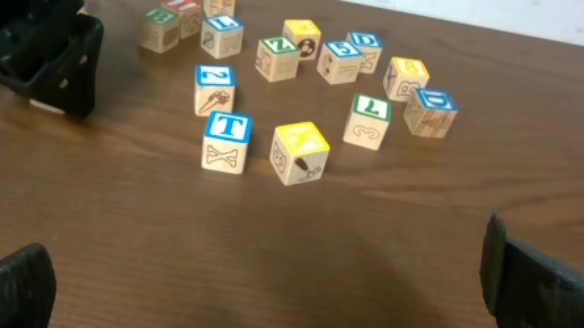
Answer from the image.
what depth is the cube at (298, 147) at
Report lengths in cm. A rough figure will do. 28 centimetres or so.
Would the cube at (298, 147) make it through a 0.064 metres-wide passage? Yep
